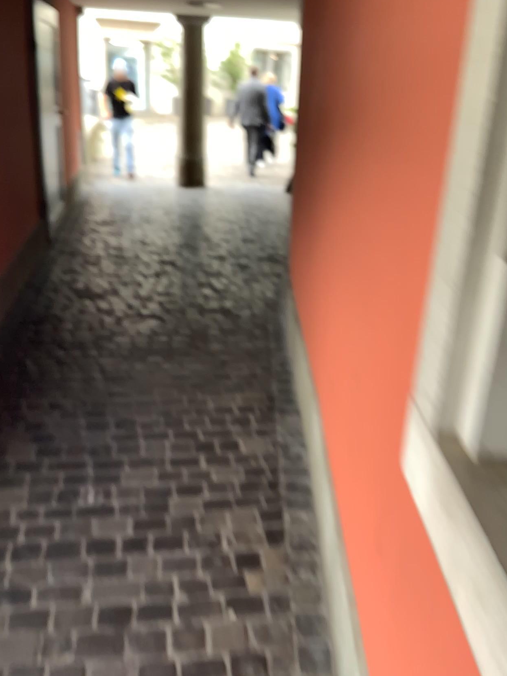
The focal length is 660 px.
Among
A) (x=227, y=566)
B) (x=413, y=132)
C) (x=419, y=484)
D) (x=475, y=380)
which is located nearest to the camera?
(x=475, y=380)

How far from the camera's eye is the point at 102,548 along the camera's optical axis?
78.1 inches

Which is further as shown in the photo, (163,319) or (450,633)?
(163,319)

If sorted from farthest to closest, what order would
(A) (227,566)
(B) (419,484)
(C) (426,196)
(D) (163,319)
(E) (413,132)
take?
(D) (163,319) > (A) (227,566) > (E) (413,132) > (C) (426,196) > (B) (419,484)

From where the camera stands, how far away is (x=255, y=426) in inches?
108

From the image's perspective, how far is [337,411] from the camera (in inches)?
75.7

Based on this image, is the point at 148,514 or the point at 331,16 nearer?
the point at 148,514

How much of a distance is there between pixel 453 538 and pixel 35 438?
2093 mm

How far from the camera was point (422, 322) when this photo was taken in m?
0.98

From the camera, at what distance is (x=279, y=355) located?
3454 mm

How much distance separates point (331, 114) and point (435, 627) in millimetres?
2034

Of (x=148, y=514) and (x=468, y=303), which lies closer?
(x=468, y=303)

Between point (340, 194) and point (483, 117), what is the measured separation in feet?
4.95

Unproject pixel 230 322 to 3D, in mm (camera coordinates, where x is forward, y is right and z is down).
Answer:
(3868, -134, -92)

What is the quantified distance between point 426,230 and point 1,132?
327 centimetres

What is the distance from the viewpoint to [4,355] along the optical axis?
3.27 metres

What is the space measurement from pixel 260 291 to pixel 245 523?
8.34ft

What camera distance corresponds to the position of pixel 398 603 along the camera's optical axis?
1065 millimetres

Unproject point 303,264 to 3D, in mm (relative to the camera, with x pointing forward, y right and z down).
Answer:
(2842, 217, -318)

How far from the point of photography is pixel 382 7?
1502mm

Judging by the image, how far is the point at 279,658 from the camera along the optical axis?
164 centimetres

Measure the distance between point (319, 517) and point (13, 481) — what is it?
1052mm

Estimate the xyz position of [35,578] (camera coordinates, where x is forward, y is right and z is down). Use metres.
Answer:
(1.84, -0.60, 0.66)
